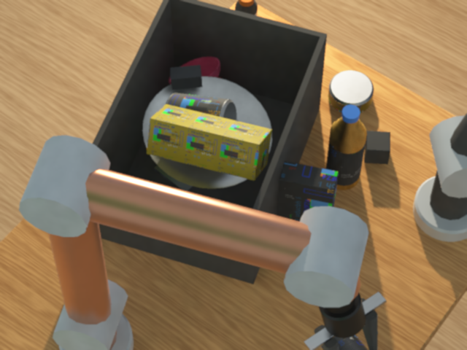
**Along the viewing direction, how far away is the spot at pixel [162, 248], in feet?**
6.9

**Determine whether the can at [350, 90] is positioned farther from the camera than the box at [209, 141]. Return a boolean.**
true

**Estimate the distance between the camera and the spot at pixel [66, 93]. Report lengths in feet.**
11.4

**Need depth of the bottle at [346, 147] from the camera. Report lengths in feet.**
6.8

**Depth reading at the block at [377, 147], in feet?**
7.2

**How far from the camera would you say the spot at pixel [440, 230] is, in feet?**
6.9

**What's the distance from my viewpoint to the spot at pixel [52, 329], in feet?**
6.7

